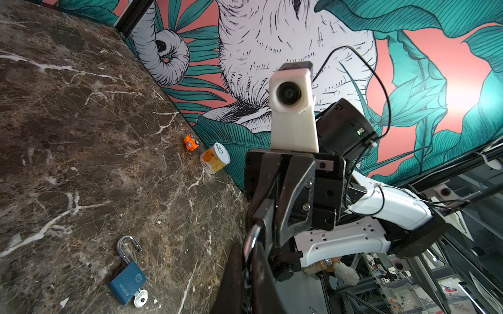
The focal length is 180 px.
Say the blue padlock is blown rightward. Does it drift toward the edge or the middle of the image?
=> the middle
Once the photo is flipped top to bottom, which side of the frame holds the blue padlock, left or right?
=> left
